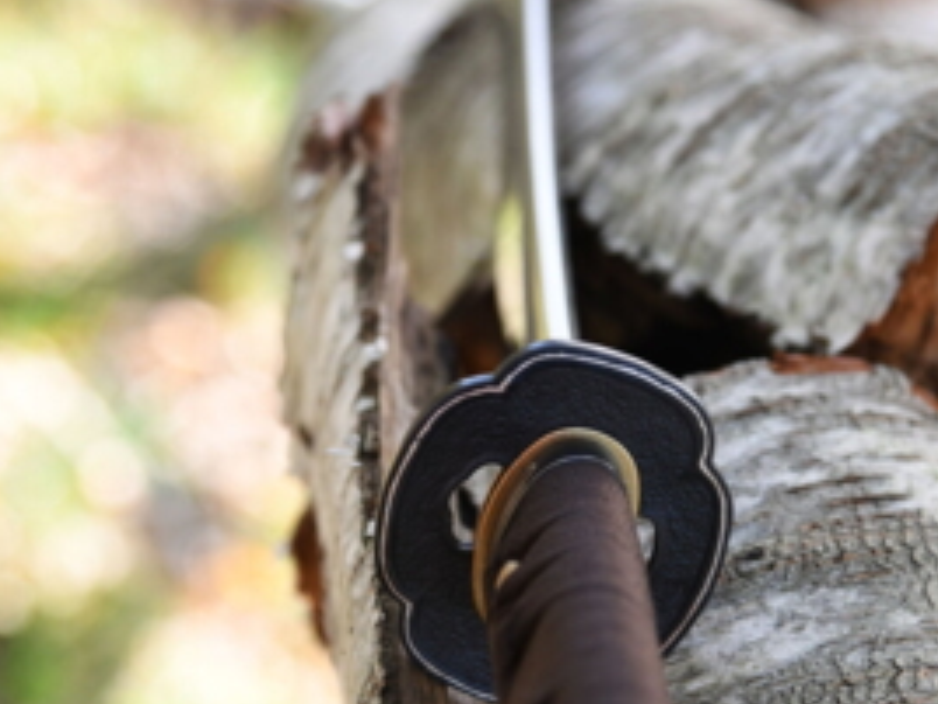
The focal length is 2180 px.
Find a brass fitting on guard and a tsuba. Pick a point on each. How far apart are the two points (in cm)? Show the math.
Brass fitting on guard: at (523, 481), depth ≈ 45.4 cm
Tsuba: at (495, 443), depth ≈ 47.2 cm
Difference across the image ≈ 1.0 cm
Depth difference = 47.2 − 45.4 = 1.8 cm
Distance = √(difference across the image² + depth difference²) = √(1.0² + 1.8²) = 2.1 cm
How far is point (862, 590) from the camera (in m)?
0.545
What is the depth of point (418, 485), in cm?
48.5
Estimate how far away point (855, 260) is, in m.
0.673
